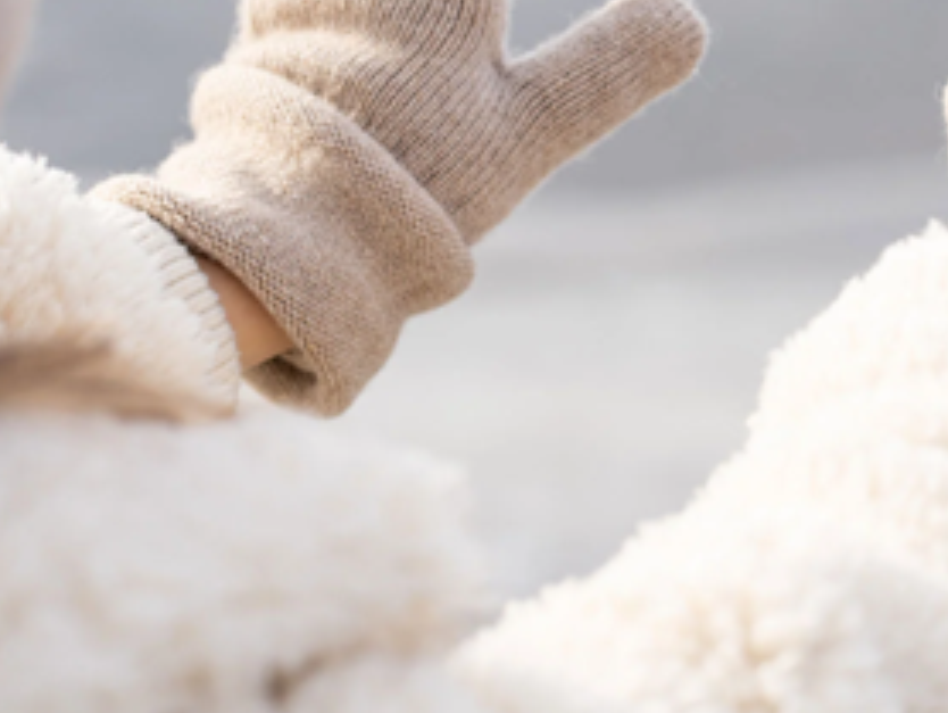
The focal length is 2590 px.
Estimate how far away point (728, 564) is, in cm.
47.4
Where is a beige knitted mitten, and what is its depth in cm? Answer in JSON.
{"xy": [400, 32], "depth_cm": 77.1}
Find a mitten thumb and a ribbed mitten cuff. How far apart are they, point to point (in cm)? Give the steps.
Mitten thumb: at (598, 80), depth: about 78.5 cm
Ribbed mitten cuff: at (305, 230), depth: about 71.0 cm
Difference in the image plane: about 8.8 cm
Depth difference = 78.5 - 71.0 = 7.5 cm
Distance = sqrt(difference in the image plane^2 + depth difference^2) = sqrt(8.8^2 + 7.5^2) = 11.6 cm
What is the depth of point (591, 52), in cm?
78.4
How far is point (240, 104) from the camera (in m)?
0.750
